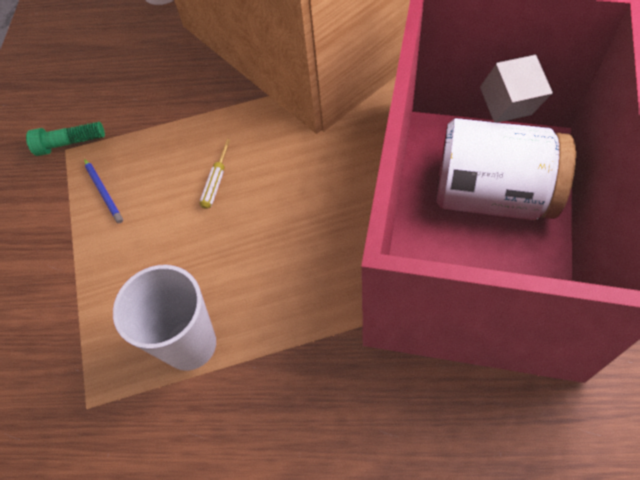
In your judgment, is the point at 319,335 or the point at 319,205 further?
the point at 319,205

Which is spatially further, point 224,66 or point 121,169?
point 224,66

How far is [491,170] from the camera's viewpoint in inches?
20.79

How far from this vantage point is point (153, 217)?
24.76 inches

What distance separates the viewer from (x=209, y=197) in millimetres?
622

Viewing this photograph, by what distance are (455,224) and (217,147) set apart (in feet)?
0.94

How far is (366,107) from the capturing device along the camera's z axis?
2.242ft

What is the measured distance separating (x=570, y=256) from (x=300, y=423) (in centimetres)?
30.9

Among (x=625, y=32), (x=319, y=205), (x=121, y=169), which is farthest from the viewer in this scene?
(x=121, y=169)

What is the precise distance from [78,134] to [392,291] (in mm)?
445

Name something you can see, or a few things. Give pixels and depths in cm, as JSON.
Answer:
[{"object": "pen", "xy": [103, 192], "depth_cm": 64.0}, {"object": "cup", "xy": [164, 316], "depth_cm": 53.8}]

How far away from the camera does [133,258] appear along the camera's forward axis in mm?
606

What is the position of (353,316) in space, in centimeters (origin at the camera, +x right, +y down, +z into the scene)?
(3.3, 7.4, 55.7)

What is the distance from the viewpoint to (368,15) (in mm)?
586

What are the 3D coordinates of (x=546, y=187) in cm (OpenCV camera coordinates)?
(20.6, -4.8, 52.3)

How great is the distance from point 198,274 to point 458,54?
13.70 inches

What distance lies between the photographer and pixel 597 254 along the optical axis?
492 mm

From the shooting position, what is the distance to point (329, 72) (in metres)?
0.60
